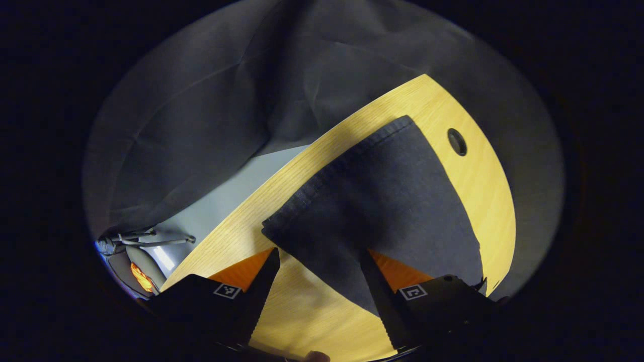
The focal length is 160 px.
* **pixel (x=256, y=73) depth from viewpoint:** 32.0 cm
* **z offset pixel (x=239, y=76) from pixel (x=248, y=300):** 23.3 cm
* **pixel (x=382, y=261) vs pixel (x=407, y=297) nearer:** pixel (x=407, y=297)
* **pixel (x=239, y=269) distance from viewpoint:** 10.2 cm
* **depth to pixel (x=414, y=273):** 9.3 cm
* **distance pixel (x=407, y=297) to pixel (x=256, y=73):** 55.7 cm
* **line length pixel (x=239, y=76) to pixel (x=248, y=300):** 50.8 cm
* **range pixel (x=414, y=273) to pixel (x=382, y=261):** 3.6 cm
